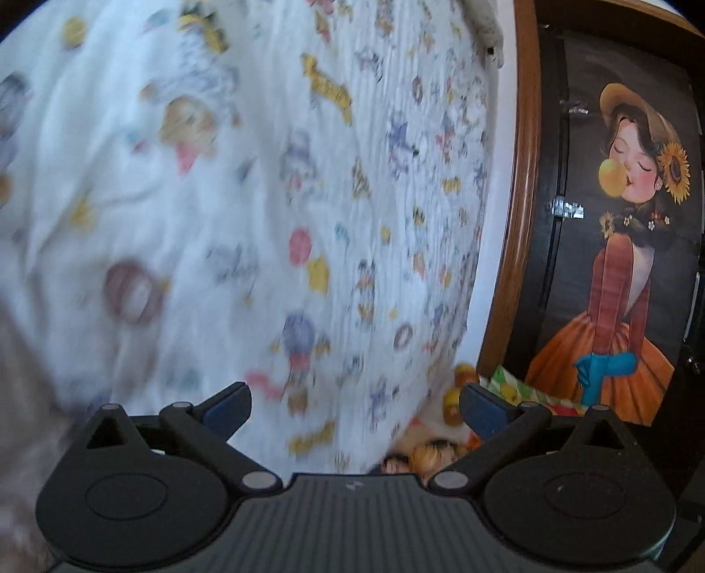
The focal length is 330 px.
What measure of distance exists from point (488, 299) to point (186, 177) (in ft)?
2.81

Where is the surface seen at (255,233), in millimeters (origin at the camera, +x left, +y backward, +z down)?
(58, -182, -43)

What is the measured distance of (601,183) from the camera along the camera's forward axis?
2.651ft

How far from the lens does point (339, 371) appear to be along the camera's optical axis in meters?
0.30

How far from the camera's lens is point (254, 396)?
0.21 m

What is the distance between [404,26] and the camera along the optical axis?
247mm

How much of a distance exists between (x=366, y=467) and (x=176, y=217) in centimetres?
37.5

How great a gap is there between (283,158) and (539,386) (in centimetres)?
113.5

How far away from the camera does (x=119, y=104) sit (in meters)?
0.09

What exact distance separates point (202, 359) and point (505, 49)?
1.13 meters

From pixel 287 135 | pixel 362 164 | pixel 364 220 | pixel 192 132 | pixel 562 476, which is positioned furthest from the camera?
pixel 364 220

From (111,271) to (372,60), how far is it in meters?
0.26

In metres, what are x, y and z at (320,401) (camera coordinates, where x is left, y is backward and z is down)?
(0.031, -0.278, 0.084)

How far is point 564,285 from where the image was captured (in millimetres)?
925

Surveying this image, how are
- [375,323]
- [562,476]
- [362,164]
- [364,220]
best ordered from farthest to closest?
[375,323] > [364,220] > [362,164] > [562,476]

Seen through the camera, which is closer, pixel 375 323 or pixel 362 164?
pixel 362 164

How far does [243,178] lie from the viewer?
0.16m

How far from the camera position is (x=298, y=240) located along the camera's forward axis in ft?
0.70

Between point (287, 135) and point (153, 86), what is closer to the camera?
point (153, 86)

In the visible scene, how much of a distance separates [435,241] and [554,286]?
769mm

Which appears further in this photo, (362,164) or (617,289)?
(617,289)

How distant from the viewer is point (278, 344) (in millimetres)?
220

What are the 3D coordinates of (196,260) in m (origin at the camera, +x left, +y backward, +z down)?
(0.081, -0.153, -0.023)
